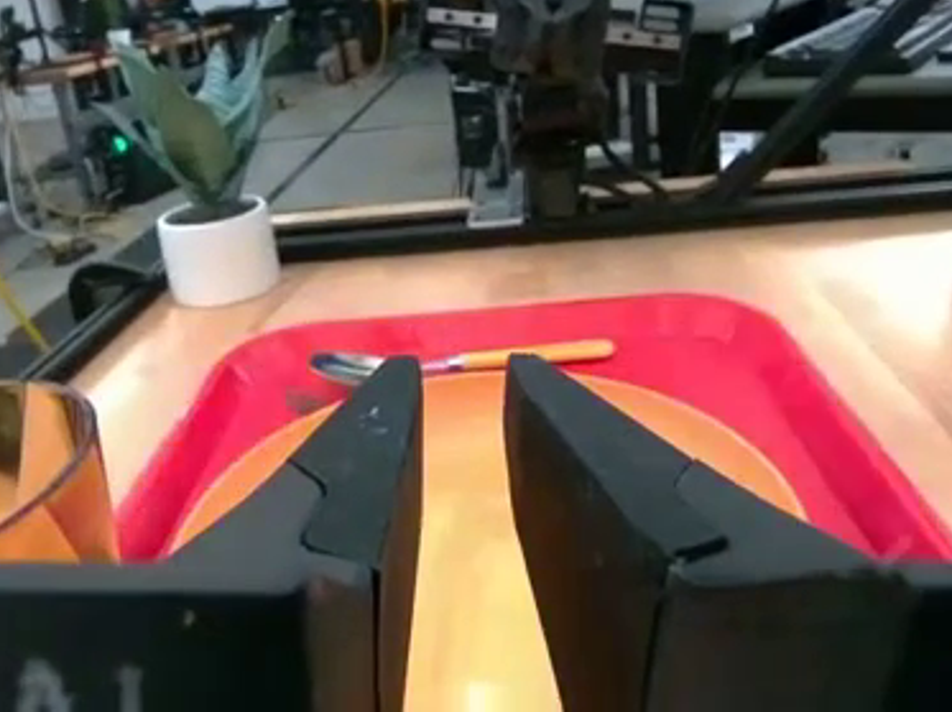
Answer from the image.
Q1. Distance between end-effector fingertips and the handle at pixel (595, 350)? Answer in inches. Tell me briefly.
A1. Right now, the handle at pixel (595, 350) is 16.9 inches from the gripper tips.

Q2. Distance between end-effector fingertips and the spoon at pixel (340, 366)? Answer in inches. Tell me briefly.
A2. Right now, the spoon at pixel (340, 366) is 16.9 inches from the gripper tips.

